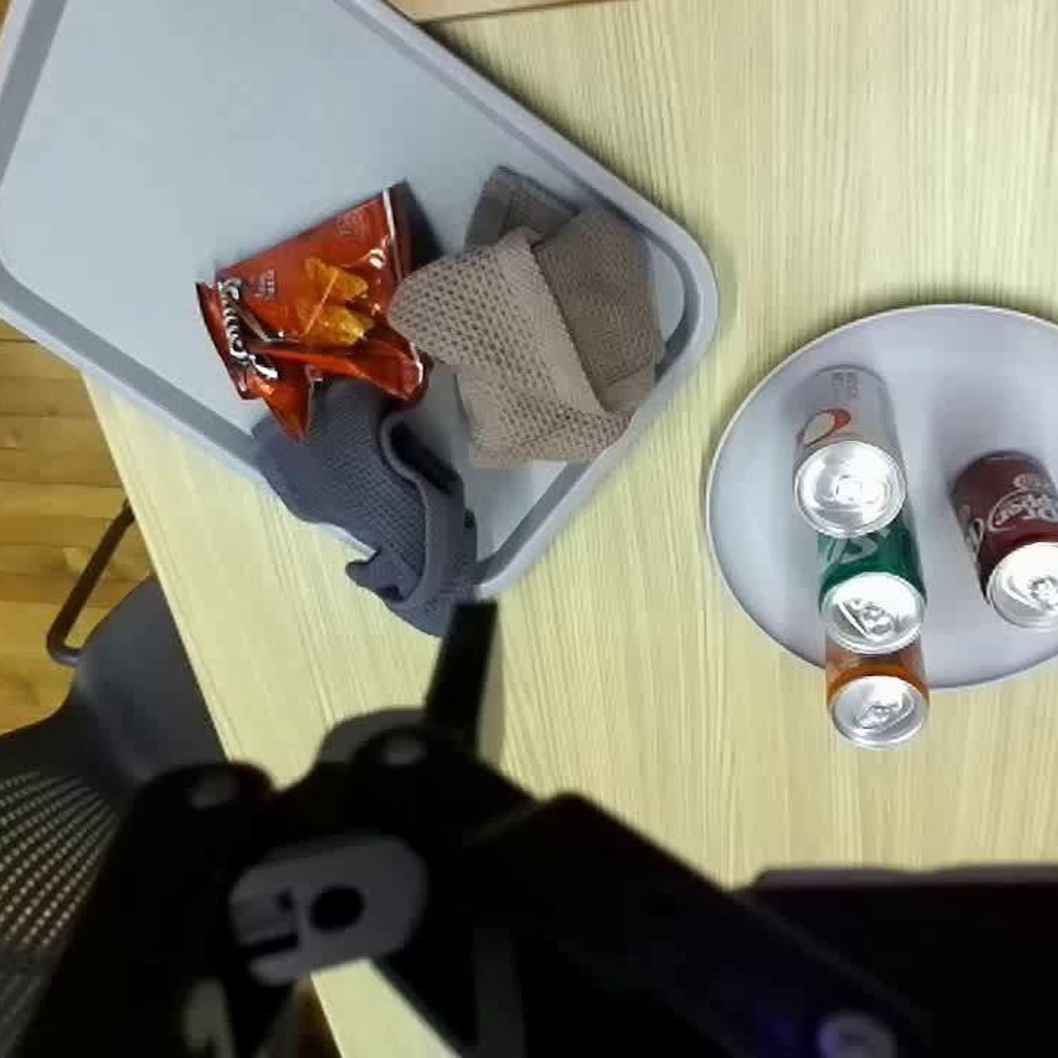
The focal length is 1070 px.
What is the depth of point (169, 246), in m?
0.647
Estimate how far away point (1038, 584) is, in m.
0.550
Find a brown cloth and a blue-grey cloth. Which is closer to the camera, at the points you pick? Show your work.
Brown cloth: pixel (525, 310), depth ≈ 53.0 cm
Blue-grey cloth: pixel (362, 479), depth ≈ 61.5 cm
Comparison: 53.0 < 61.5
Closer to the camera: brown cloth
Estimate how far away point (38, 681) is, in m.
1.907
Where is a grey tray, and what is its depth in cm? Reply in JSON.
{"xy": [185, 127], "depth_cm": 60.9}
